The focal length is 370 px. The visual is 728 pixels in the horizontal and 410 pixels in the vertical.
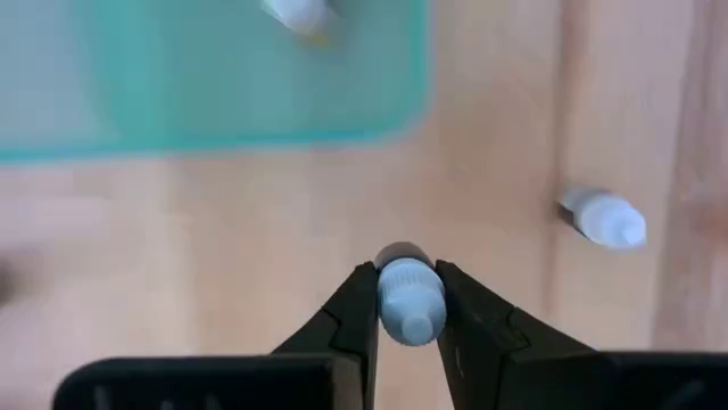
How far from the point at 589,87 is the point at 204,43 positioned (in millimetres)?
171

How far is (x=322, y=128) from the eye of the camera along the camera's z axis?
0.170 meters

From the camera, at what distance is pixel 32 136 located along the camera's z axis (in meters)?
0.195

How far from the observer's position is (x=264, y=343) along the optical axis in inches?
7.69

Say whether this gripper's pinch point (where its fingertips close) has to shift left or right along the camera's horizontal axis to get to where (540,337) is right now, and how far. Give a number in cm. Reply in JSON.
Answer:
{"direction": "right", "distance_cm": 1.9}

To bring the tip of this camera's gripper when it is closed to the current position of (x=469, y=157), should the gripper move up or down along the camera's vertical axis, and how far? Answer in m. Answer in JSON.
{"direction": "up", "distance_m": 0.041}

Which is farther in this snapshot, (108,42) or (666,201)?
(108,42)

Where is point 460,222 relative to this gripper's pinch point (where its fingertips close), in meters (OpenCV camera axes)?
(0.032, -0.013, 0.058)

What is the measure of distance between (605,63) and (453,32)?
6.2 cm

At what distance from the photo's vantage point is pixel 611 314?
165 mm

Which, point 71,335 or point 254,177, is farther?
point 71,335

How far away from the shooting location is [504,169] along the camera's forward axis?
16.1cm

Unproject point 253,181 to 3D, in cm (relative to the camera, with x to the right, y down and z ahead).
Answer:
(-5.6, -1.3, 18.0)

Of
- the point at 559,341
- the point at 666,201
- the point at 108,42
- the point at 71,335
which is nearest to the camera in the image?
the point at 559,341

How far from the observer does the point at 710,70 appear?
14.2 cm

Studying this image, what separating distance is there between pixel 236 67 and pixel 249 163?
1.75 inches

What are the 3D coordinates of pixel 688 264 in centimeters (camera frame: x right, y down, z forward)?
(13.8, 2.4, 15.6)

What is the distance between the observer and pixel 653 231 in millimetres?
156

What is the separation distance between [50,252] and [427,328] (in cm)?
23.3

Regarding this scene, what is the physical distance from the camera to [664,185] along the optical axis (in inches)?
5.98

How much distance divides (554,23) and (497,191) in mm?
71

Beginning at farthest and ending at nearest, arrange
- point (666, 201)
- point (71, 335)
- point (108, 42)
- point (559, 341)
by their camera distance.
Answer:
1. point (71, 335)
2. point (108, 42)
3. point (666, 201)
4. point (559, 341)

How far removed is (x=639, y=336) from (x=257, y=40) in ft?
0.719

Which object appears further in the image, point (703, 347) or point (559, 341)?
point (703, 347)

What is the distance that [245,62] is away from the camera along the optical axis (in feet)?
0.556

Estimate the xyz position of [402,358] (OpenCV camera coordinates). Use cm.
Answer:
(1.8, 7.5, 18.4)

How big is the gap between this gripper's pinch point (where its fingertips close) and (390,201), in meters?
0.065
